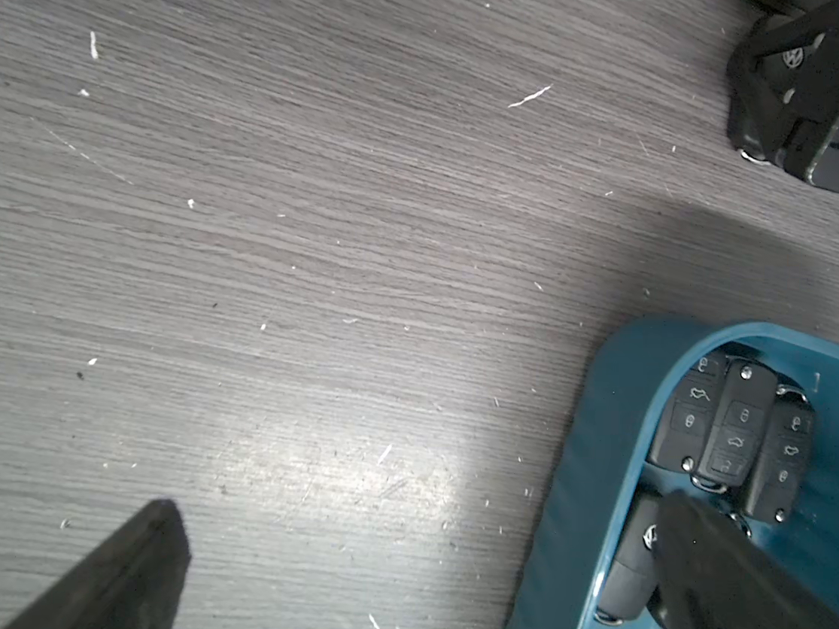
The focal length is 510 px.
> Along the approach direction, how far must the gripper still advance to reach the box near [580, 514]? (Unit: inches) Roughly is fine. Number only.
3
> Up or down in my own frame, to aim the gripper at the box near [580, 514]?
down
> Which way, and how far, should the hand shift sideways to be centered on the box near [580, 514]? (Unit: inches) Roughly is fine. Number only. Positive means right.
+3
